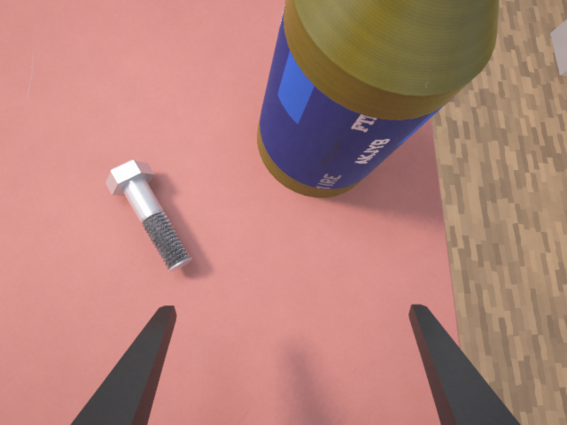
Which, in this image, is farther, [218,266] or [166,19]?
[166,19]

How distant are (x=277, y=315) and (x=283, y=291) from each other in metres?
0.01

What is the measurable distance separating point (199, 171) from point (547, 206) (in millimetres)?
1185

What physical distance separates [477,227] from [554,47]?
72.6 centimetres

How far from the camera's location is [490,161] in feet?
3.52

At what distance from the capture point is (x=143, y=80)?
7.97 inches

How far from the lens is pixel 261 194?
7.77 inches

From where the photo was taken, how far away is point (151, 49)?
208 mm

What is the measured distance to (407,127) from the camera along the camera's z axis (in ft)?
0.42

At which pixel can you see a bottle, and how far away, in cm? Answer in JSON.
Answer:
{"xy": [363, 82], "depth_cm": 10.6}

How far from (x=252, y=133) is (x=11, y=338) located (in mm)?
148

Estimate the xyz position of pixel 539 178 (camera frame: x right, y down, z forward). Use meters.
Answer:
(0.749, -0.100, 1.088)

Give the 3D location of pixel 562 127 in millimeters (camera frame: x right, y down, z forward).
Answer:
(866, -263, 1153)

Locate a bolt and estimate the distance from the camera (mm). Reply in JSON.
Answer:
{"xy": [148, 210], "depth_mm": 170}

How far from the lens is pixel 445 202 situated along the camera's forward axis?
1.01 m

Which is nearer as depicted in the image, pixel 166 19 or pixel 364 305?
pixel 364 305

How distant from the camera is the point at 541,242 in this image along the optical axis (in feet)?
3.39

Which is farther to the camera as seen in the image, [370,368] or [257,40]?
[257,40]

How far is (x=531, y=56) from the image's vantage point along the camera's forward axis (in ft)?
3.97
